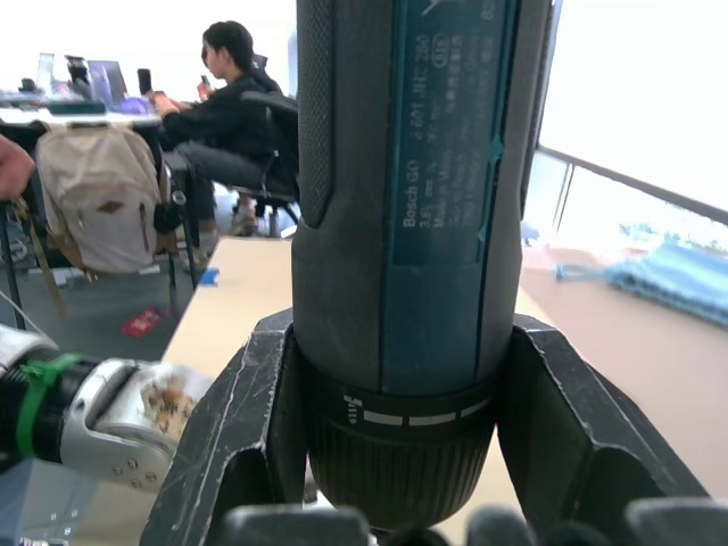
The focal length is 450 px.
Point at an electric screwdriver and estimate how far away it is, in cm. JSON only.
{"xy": [421, 90], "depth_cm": 5.6}
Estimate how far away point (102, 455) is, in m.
0.212
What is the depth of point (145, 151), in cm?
118.2
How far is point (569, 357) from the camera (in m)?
0.069
